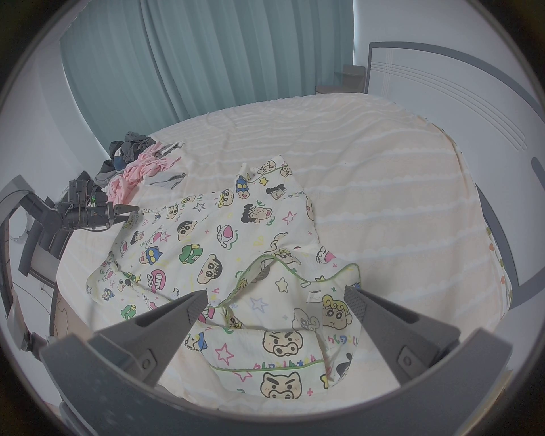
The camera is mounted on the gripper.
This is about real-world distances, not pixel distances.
How far do you reckon the point at (257,350) is from the point at (312,165)? About 15.2 in.
What distance separates the point at (257,350) from the camera? About 5.6 in.
Depth-wise, the point at (369,298) or the point at (155,253): which comes first? The point at (369,298).
